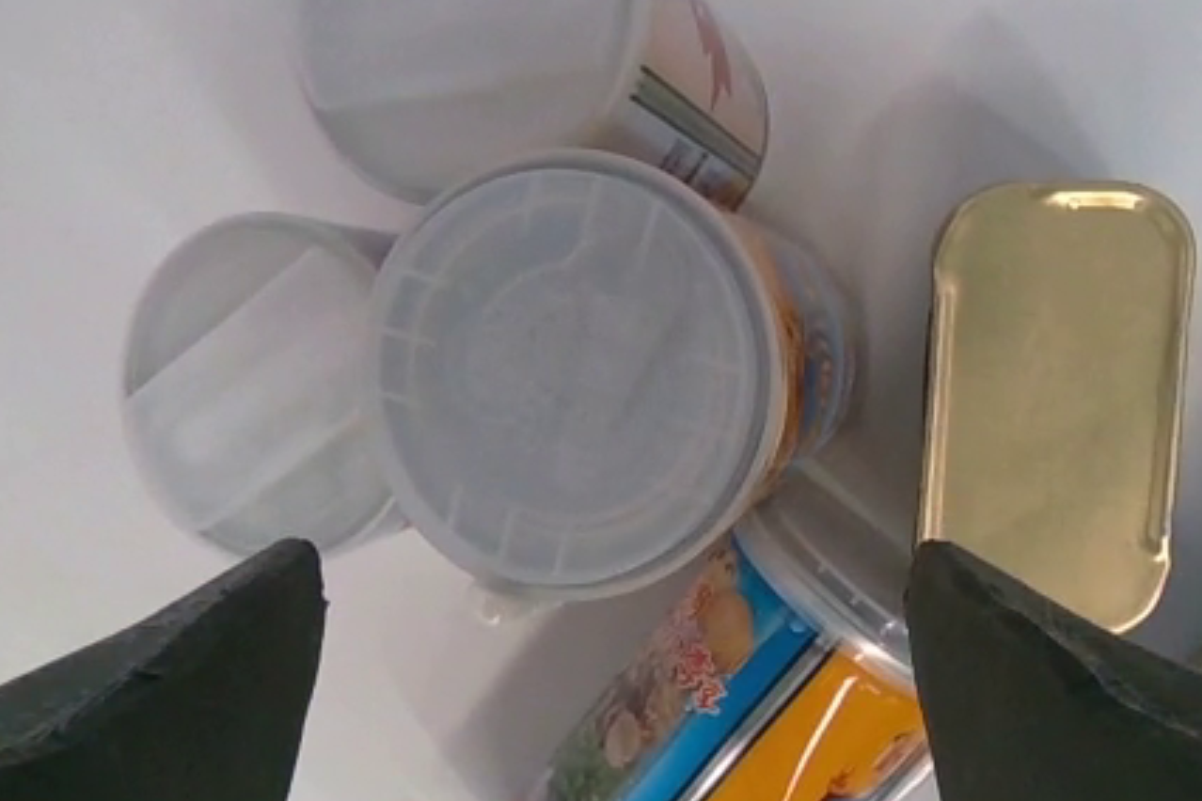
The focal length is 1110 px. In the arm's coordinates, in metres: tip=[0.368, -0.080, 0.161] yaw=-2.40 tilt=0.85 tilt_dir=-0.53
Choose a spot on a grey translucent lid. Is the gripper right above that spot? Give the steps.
Grey translucent lid: at (577, 379)
Spot straight below the gripper: (640, 544)
Error right in the picture ≈ -0.010 m
Error up in the picture ≈ 0.024 m
Picture right, in the arm's axes = (cos(yaw), sin(yaw)) = (cos(-2.40), sin(-2.40)) = (-0.737, -0.675)
Picture up, in the arm's axes = (-sin(yaw), cos(yaw)) = (0.675, -0.737)
Move = error right × picture right + error up × picture up = -0.010 × (-0.737, -0.675) + 0.024 × (0.675, -0.737) = (0.024, -0.011) m
Goal = tip + move = (0.368, -0.080) + (0.024, -0.011) = (0.392, -0.091) m
Distance to move = √(0.024² + (-0.011)²) = 0.026 m
Lined up (within 0.02 m)? 0.026 ≥ 0.02, so no
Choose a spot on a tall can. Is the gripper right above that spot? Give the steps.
Tall can: at (751, 734)
Spot straight below the gripper: (640, 544)
Error right in the picture ≈ 0.002 m
Error up in the picture ≈ -0.057 m
Picture right, in the arm's axes = (cos(yaw), sin(yaw)) = (cos(-2.40), sin(-2.40)) = (-0.737, -0.675)
Picture up, in the arm's axes = (-sin(yaw), cos(yaw)) = (0.675, -0.737)
Move = error right × picture right + error up × picture up = 0.002 × (-0.737, -0.675) + (-0.057) × (0.675, -0.737) = (-0.040, 0.041) m
Goal = tip + move = (0.368, -0.080) + (-0.040, 0.041) = (0.328, -0.039) m
Distance to move = √((-0.040)² + 0.041²) = 0.057 m
Lined up (within 0.02 m)? 0.057 ≥ 0.02, so no
